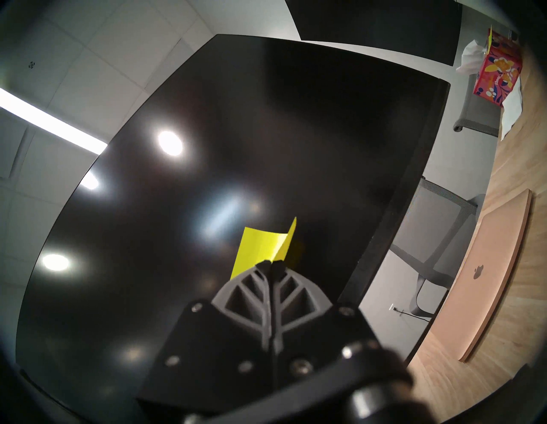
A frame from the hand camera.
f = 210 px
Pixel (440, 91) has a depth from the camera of 18.0 cm.
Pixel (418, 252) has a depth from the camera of 101.8 cm.
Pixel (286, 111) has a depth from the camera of 20.9 cm.
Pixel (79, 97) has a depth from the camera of 120.3 cm.
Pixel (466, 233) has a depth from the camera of 83.4 cm.
